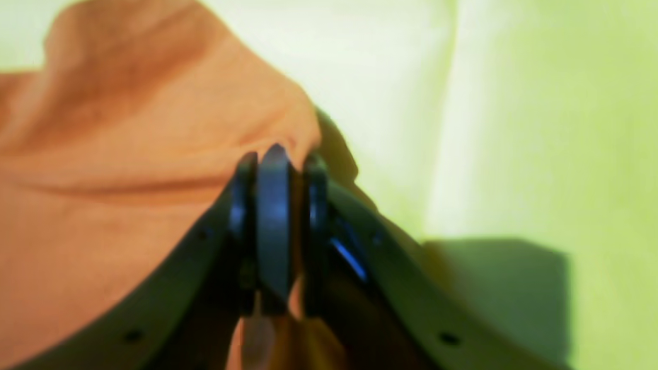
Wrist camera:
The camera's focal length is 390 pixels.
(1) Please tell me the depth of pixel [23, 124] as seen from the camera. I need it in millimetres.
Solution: 138 millimeters
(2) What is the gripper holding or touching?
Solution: An orange cloth
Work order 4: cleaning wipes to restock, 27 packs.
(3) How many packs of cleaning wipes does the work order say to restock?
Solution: The work order says to restock 27 packs.
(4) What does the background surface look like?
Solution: A smooth, pale yellow-green surface
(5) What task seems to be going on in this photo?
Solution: The gripper seems to be picking up or moving a piece of fabric.
